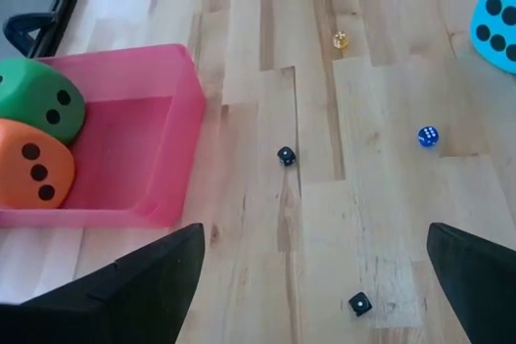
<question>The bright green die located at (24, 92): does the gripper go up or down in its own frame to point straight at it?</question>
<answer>up</answer>
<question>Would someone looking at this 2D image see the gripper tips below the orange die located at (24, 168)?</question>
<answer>yes</answer>
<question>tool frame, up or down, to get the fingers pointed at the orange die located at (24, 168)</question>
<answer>down</answer>
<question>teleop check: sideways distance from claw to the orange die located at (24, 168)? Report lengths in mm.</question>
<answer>left 262 mm</answer>
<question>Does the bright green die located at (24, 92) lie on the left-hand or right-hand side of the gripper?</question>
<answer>left</answer>
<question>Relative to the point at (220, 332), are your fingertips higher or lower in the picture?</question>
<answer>higher</answer>
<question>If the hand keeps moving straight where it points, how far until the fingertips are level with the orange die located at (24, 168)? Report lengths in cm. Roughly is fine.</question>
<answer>19 cm</answer>
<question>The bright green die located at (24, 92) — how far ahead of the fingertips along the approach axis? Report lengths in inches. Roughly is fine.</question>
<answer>9 in</answer>
